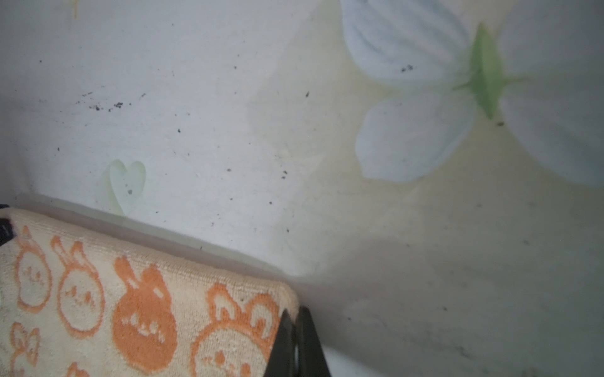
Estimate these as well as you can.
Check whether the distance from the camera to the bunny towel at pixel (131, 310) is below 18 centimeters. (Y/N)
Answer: Y
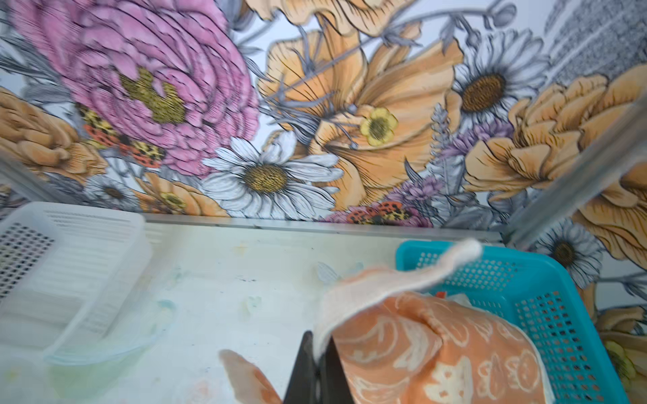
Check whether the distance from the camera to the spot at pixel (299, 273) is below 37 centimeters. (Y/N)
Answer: N
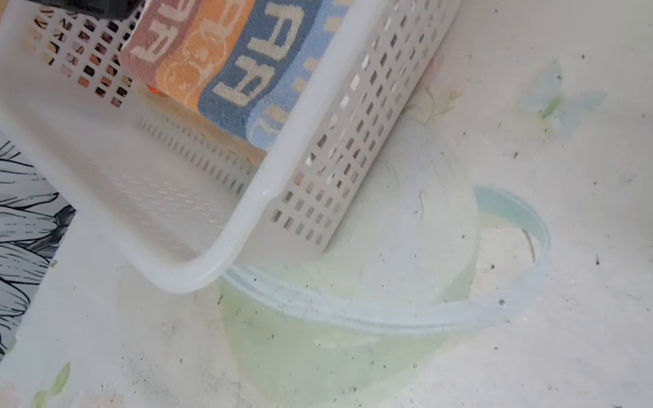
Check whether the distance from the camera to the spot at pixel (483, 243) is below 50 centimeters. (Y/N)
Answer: Y
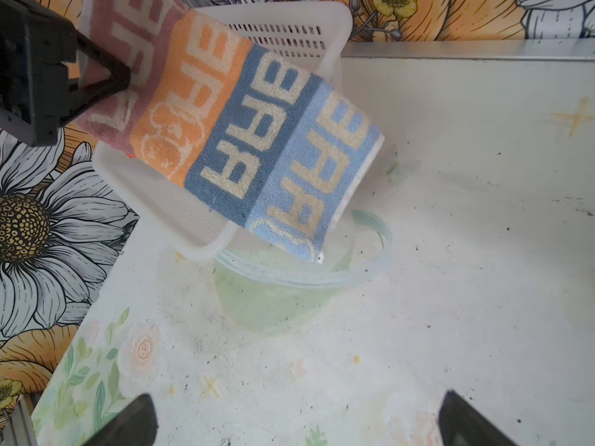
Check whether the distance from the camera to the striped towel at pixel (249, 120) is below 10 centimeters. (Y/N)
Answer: N
